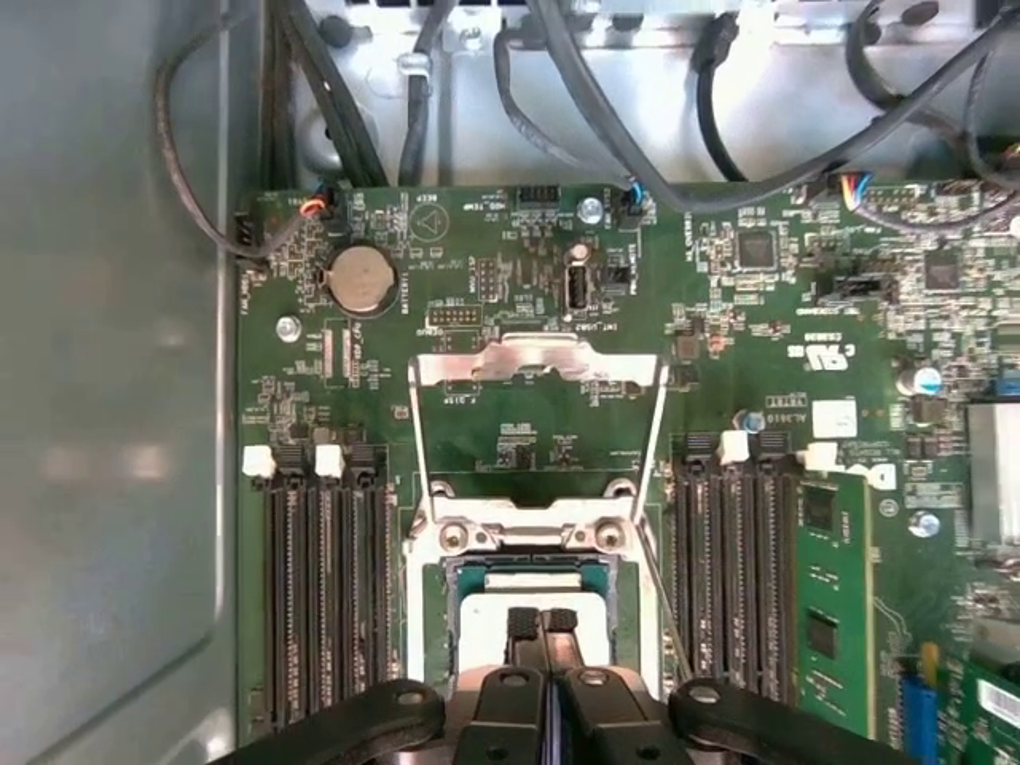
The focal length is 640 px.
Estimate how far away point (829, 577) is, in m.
0.170
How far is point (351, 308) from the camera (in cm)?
19.1
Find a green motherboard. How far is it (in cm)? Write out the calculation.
Position in the image: (802, 351)
Endpoints: (242, 461), (970, 468)
Size in the image = sqrt((970 - 242)^2 + (468 - 461)^2) = 728 px
Actual size ≈ 21.8 cm
Depth = focal length * actual size / size in the image = 640 * 21.8 / 728 = 19.2 cm
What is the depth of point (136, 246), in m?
0.149
